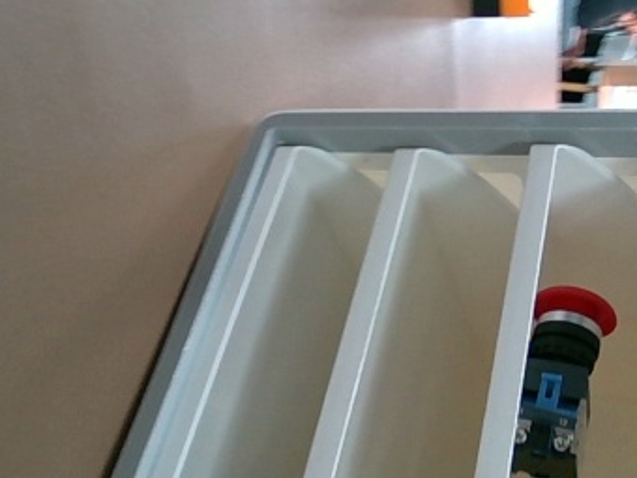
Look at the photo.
Prompt: From this vantage point, how far off is the red-capped button at pixel (562, 383)? No need to be exact.
Response: About 28 cm from the camera.

Prompt: The spot at (14, 70) — depth? No need to be exact.
Response: Maybe 24 cm.

Prompt: Distance from the red-capped button at pixel (562, 383) to the spot at (85, 89)? No need to be exact.
Response: 21 cm

Prompt: Can you tell how far the spot at (74, 66) is from the camera? No need to be exact.
Response: About 27 cm from the camera.

